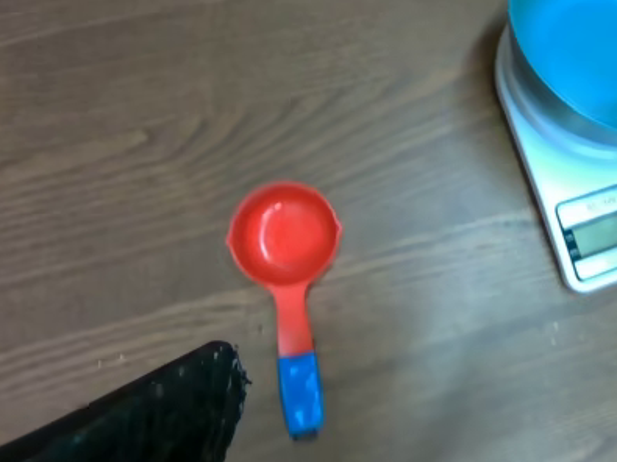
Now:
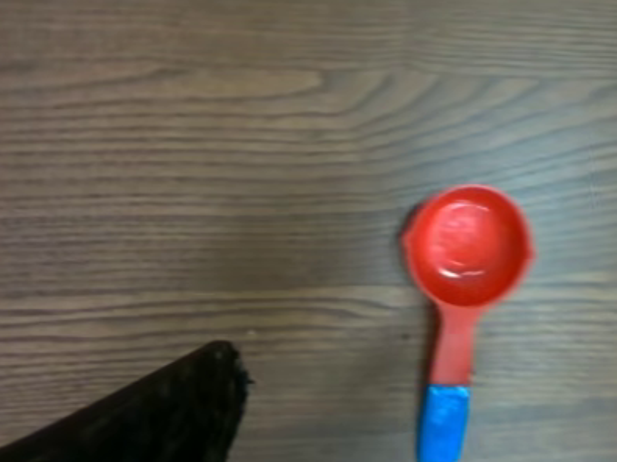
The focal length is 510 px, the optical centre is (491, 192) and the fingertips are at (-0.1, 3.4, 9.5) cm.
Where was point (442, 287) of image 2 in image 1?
[271, 275]
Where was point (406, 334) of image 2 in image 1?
[260, 325]
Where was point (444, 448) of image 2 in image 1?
[306, 412]
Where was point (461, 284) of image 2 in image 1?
[286, 268]
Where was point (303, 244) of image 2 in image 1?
[154, 272]
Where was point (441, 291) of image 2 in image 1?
[270, 278]
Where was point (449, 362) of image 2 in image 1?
[287, 337]
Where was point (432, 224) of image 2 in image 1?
[250, 224]
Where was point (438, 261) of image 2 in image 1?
[262, 254]
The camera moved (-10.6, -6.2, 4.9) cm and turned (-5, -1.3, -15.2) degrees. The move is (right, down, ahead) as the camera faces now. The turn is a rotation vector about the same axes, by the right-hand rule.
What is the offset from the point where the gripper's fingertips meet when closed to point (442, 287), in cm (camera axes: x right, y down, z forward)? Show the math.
Match in image 1: (271, 275)
Lens distortion: small
Corrected for the turn = (271, 275) rotated by (5, 1.3, 15.2) degrees = (278, 172)
Parallax in x = 278 - 442 = -164 px
Pixels from centre = 278 - 491 = -213 px
Depth = (focal length * move right - pixels from centre * move ahead) / parallax = (510 * (-10.6) - (-213) * 4.9) / (-164) = (-5406 - (-1043.7)) / (-164) = -4362.3 / (-164) = 26.6 cm
Right of the camera = (x - centre x) * depth / focal length = (442 - 491) * 26.6 / 510 = -2.6 cm
Down from the camera = (y - centre y) * depth / focal length = (287 - 192) * 26.6 / 510 = 5.0 cm
From the fingertips = (right, down, depth) - fingertips = (-2.6, 5.0, 26.6) - (-0.1, 3.4, 9.5) = (-2.5, 1.6, 17.1) cm
Is that point where the fingertips would close? no
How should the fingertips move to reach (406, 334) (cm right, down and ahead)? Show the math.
Match in image 1: (260, 325)
Lens distortion: small
Corrected for the turn = (260, 325) rotated by (5, 1.3, 15.2) degrees = (256, 216)
Parallax in x = 256 - 406 = -150 px
Pixels from centre = 256 - 491 = -235 px
Depth = (focal length * move right - pixels from centre * move ahead) / parallax = (510 * (-10.6) - (-235) * 4.9) / (-150) = (-5406 - (-1151.5)) / (-150) = -4254.5 / (-150) = 28.4 cm
Right of the camera = (x - centre x) * depth / focal length = (406 - 491) * 28.4 / 510 = -4.7 cm
Down from the camera = (y - centre y) * depth / focal length = (334 - 192) * 28.4 / 510 = 7.9 cm
From the fingertips = (right, down, depth) - fingertips = (-4.7, 7.9, 28.4) - (-0.1, 3.4, 9.5) = (-4.6, 4.5, 18.9) cm
Is that point where the fingertips would close? no
